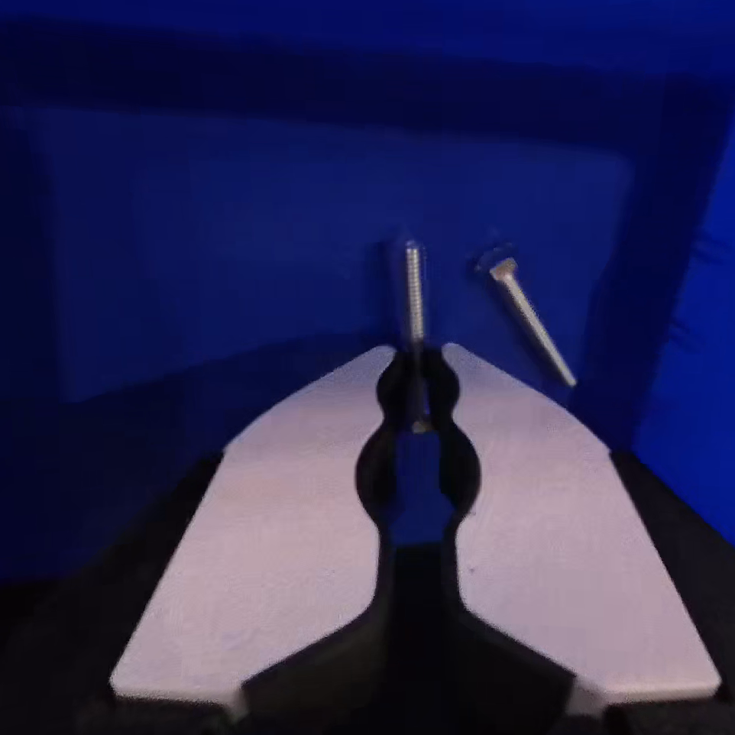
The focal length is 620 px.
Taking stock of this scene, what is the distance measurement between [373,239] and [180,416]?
2.48 inches

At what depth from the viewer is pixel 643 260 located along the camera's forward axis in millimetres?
153

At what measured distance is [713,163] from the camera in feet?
0.47

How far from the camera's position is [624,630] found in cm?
6.5

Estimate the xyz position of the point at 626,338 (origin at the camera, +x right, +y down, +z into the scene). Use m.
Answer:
(0.072, -0.007, 0.162)

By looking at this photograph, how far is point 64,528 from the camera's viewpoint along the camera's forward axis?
0.16 metres

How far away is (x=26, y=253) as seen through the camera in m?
0.13

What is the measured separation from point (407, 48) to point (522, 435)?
78mm

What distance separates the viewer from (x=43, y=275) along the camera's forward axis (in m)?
0.14

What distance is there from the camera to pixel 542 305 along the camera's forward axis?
15.5cm

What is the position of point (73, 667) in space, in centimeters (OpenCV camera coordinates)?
(-3.0, 3.2, 6.6)

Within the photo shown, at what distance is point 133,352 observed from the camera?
14.6cm

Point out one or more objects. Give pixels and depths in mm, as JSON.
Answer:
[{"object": "thin silver bolt", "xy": [413, 292], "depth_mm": 143}]
